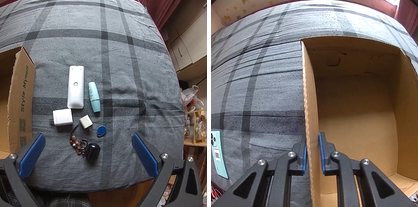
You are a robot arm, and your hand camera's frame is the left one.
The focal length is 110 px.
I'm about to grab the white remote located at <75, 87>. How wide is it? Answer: roughly 0.045m
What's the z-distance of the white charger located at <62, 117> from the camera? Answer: roughly 0.268m
